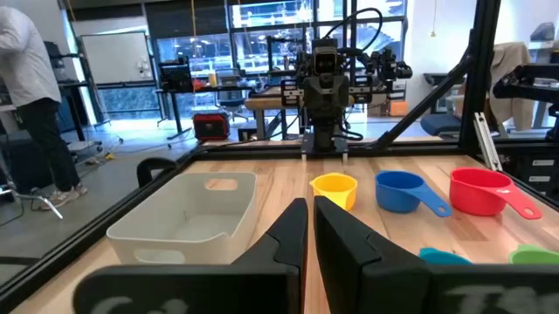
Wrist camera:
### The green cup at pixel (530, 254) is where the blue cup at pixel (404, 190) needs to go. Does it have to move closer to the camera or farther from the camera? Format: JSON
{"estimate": "closer"}

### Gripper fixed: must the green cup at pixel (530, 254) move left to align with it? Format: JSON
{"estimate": true}

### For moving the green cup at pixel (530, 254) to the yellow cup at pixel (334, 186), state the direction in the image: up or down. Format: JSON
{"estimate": "up"}

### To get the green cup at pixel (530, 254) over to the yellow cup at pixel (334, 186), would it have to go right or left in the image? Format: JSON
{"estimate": "left"}

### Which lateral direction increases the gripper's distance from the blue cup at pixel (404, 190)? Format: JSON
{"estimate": "left"}

